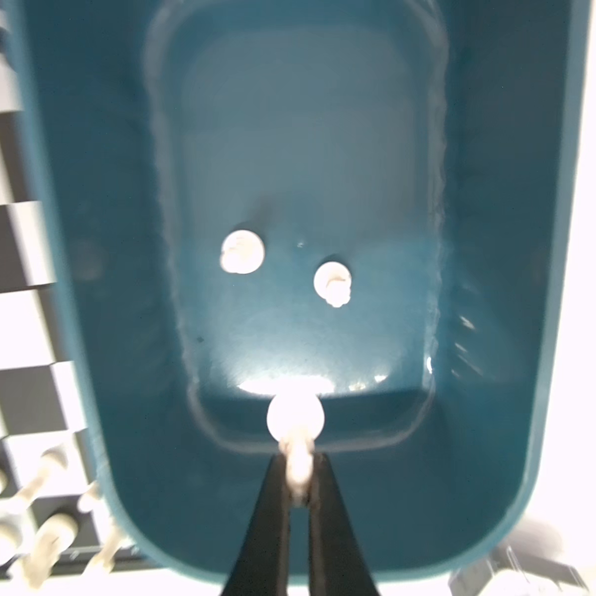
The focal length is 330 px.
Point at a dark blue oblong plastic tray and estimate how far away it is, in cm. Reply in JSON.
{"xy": [369, 131], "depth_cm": 15.6}
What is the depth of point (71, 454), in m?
0.176
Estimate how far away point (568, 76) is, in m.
0.094
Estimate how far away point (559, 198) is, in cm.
10.1
